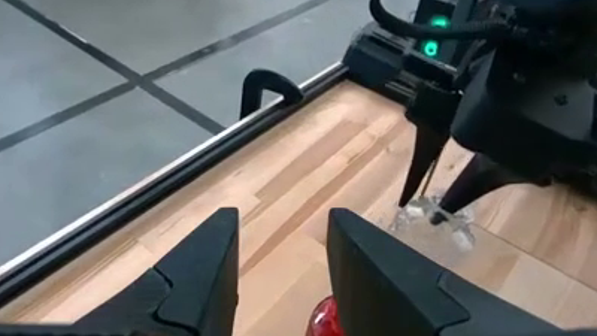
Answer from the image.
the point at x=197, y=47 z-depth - 2.66 metres
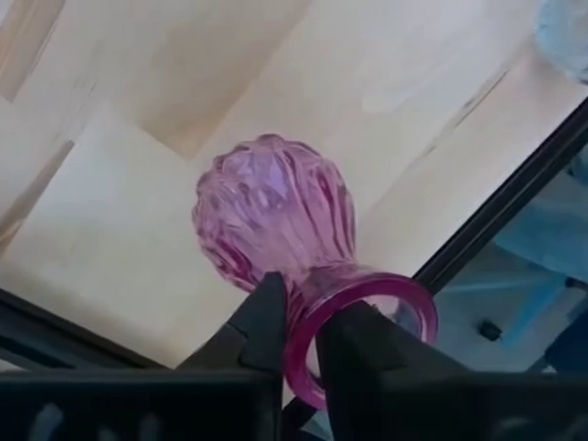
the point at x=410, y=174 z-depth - 0.21 metres
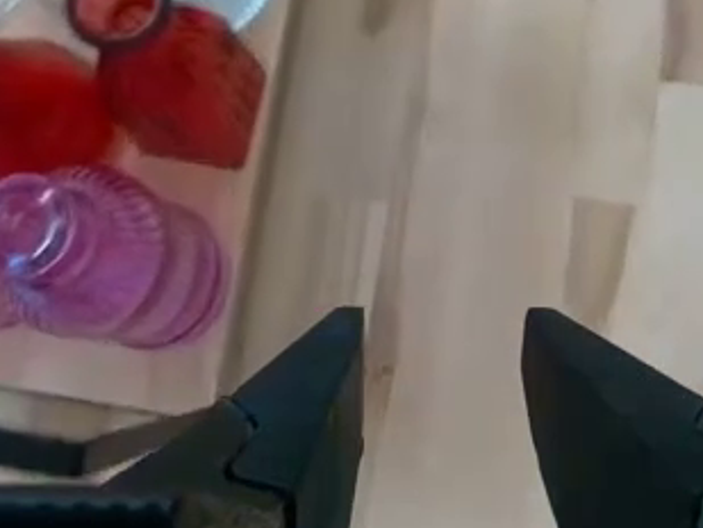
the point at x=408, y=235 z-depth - 0.38 metres
